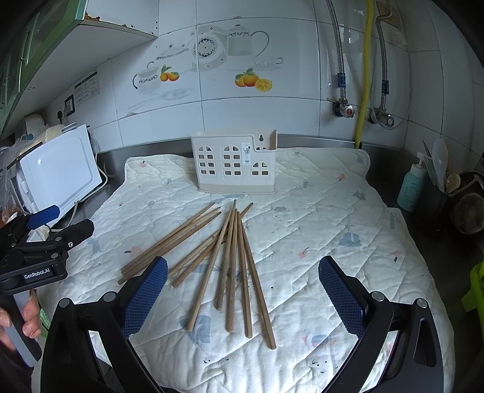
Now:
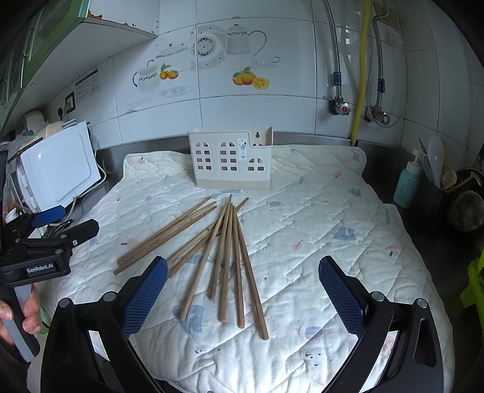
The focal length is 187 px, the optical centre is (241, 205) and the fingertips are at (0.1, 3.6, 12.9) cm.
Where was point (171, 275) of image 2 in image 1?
[176, 284]
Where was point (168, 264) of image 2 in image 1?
[173, 272]
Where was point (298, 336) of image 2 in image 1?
[304, 345]
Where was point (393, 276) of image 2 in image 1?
[398, 283]
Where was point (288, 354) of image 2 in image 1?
[295, 362]
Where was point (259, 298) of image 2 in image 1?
[266, 307]
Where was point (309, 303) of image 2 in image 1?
[315, 311]
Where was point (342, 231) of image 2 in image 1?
[348, 237]
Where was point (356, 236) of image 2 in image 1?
[361, 242]
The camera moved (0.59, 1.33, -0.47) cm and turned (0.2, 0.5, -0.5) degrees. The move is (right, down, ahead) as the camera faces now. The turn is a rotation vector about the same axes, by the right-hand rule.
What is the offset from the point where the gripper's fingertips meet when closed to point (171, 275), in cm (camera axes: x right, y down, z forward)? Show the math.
Same point in image 1: (176, 284)
Lens distortion: too large to triangulate
Estimated depth ~ 24.0 cm
Right of the camera ~ -10.0 cm
Down from the camera ~ 9.9 cm
Offset = (right, down, depth) - fingertips = (-10.0, 9.9, 24.0) - (0.1, 3.6, 12.9) = (-10.1, 6.3, 11.1) cm
Between the fingers? no
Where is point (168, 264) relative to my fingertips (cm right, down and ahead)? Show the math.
Same point in image 1: (173, 272)
Lens distortion: small
Corrected for the turn = (173, 272) rotated by (-0.2, -0.5, 0.5) degrees = (170, 272)
Shift in y = 272 - 264 = 8 px, too small to triangulate
Estimated depth ~ 25.7 cm
Right of the camera ~ -11.0 cm
Down from the camera ~ 8.9 cm
Offset = (right, down, depth) - fingertips = (-11.0, 8.9, 25.7) - (0.1, 3.6, 12.9) = (-11.1, 5.3, 12.8) cm
Between the fingers? no
